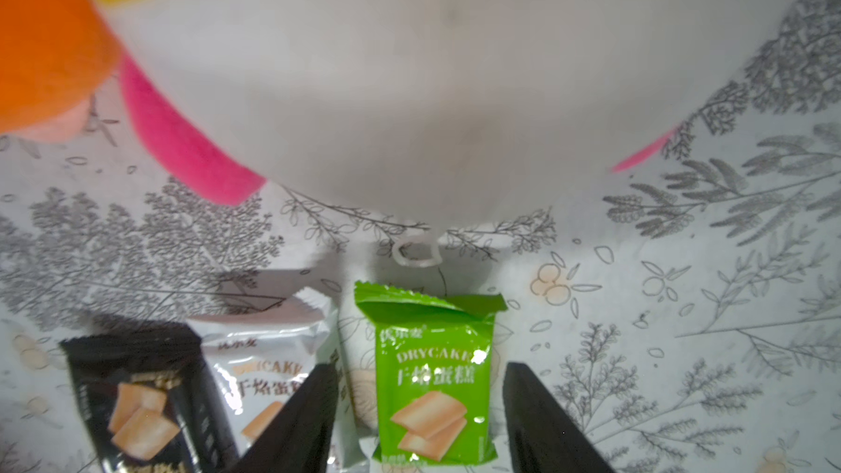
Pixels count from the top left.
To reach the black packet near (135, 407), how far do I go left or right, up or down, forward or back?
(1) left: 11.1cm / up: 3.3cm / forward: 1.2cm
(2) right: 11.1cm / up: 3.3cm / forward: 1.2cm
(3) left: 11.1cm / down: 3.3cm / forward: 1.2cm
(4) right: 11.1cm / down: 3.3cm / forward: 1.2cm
3
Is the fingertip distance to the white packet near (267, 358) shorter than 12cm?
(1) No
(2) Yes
2
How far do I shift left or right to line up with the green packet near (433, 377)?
right: 0.4cm
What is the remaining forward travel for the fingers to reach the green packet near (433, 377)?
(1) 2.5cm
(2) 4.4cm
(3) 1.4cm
3
